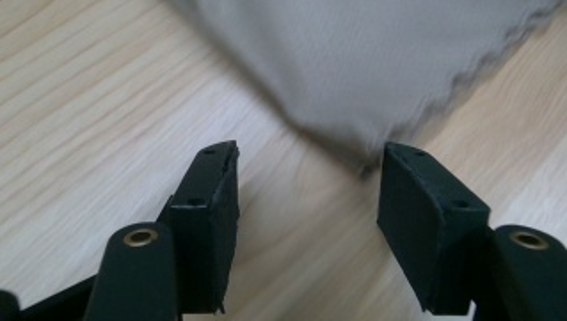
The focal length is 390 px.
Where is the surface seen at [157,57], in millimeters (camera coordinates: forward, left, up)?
(129, 43, 35)

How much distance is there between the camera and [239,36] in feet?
0.431

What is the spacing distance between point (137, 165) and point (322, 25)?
0.077m

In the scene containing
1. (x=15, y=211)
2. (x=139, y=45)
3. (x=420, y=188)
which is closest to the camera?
(x=420, y=188)

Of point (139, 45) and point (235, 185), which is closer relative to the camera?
point (235, 185)

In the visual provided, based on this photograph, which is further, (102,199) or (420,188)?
(102,199)

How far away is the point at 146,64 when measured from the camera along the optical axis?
0.128m

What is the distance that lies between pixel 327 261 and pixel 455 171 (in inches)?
1.86

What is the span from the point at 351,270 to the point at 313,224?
1.6 centimetres

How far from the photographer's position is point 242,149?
0.386 ft

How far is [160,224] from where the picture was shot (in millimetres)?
72

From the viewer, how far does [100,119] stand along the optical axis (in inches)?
4.75

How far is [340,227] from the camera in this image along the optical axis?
11.0 centimetres

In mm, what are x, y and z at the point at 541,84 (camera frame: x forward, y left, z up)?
(127, -84, 25)

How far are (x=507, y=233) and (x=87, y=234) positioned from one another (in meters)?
0.103

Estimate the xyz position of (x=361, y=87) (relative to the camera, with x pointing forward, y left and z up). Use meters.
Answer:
(0.124, -0.025, 0.023)

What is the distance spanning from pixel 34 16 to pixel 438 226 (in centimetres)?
14.9

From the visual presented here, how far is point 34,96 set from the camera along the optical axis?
0.405ft

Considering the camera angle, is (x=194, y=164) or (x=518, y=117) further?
(x=518, y=117)

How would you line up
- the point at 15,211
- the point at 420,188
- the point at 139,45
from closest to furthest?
the point at 420,188
the point at 15,211
the point at 139,45

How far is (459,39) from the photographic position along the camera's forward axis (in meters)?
0.132

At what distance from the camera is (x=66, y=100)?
123 mm
